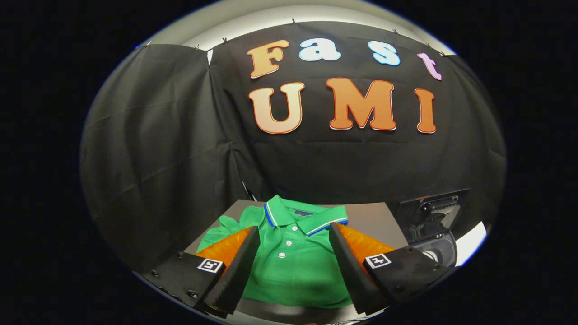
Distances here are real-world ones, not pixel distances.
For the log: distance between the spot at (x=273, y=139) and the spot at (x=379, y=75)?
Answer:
781 millimetres
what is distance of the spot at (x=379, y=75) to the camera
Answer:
552 millimetres
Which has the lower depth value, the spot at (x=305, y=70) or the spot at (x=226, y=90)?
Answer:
the spot at (x=305, y=70)
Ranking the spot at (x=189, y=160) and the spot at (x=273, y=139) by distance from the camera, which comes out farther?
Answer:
the spot at (x=273, y=139)
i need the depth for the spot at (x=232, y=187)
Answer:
838 millimetres
